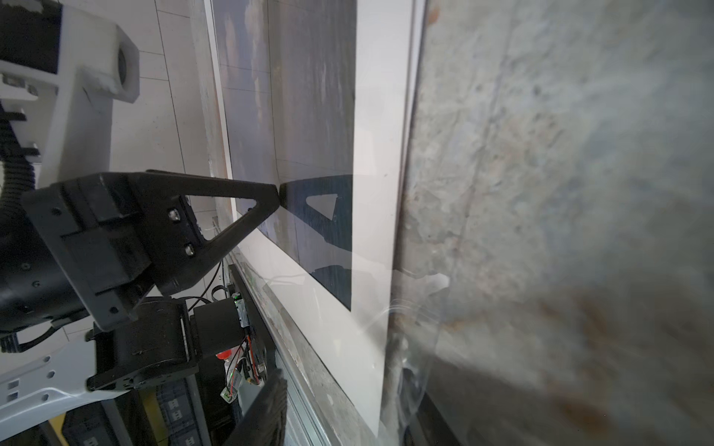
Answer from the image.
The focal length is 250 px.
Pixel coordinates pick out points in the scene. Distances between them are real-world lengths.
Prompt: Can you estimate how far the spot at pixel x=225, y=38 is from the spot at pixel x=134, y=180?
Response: 17.5 cm.

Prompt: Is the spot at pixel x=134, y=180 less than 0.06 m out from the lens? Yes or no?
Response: No.

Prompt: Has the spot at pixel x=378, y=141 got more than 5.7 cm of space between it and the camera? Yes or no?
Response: Yes.

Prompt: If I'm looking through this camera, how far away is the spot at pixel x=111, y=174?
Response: 12.7 cm.

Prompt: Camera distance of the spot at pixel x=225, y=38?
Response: 23.6 cm.

